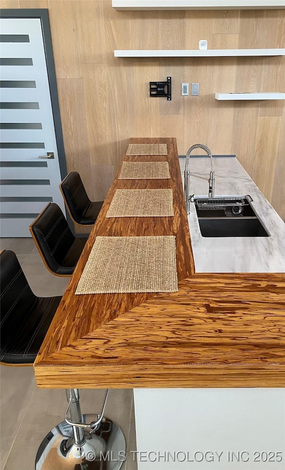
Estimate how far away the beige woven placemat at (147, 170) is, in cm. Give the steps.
Opposite edges: (120, 170), (169, 170)
Physical span: about 32.7 cm
Apparent span = 169 - 120 = 49 px
Focal length: about 380 px
Distance = focal length * physical span / apparent span = 380 * 32.7 / 49 = 253.6 cm
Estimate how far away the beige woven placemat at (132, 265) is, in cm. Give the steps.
Opposite edges: (77, 283), (177, 282)
Physical span: about 36.7 cm
Apparent span = sqrt((177 - 77)^2 + (283 - 282)^2) = 100 px
Distance = focal length * physical span / apparent span = 380 * 36.7 / 100 = 139.5 cm
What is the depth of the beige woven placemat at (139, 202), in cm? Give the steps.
Opposite edges: (110, 203), (173, 202)
Physical span: about 33.1 cm
Apparent span = sqrt((173 - 110)^2 + (203 - 202)^2) = 63 px
Distance = focal length * physical span / apparent span = 380 * 33.1 / 63 = 199.7 cm
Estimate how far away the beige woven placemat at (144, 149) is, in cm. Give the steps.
Opposite edges: (126, 150), (167, 150)
Physical span: about 32.3 cm
Apparent span = 167 - 126 = 41 px
Distance = focal length * physical span / apparent span = 380 * 32.3 / 41 = 299.4 cm
